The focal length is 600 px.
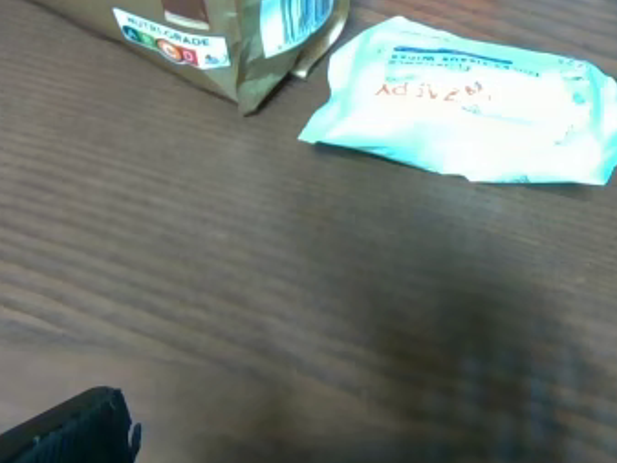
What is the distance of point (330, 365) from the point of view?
7.99 inches

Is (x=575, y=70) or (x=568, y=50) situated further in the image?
(x=568, y=50)

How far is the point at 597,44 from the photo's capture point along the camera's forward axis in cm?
28.5

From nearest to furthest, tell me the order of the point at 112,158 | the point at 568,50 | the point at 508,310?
the point at 508,310 → the point at 112,158 → the point at 568,50

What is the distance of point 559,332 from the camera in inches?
8.03

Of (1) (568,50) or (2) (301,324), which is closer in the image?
(2) (301,324)

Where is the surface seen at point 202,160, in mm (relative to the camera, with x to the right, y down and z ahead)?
(-42, -29, 252)

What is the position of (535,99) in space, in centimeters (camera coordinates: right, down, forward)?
(8.9, -5.2, 22.2)

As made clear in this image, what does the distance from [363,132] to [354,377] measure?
0.094 meters

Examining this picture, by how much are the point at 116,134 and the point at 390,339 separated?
0.142 m

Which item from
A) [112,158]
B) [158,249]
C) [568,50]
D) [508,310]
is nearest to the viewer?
[508,310]

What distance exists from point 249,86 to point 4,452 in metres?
0.194

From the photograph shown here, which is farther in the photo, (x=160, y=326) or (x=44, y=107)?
(x=44, y=107)

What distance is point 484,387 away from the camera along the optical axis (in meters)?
0.195

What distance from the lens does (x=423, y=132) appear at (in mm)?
230

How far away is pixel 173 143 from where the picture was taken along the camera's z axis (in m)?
0.257

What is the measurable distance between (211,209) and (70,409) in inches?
5.95

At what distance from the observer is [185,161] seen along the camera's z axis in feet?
0.827

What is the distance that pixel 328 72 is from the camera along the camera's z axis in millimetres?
264

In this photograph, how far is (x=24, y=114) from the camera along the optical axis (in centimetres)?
26.8

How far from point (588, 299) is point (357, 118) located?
0.113 meters

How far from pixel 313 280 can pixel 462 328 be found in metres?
0.056

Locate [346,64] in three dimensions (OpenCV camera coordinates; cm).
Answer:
(1.7, -7.2, 25.6)
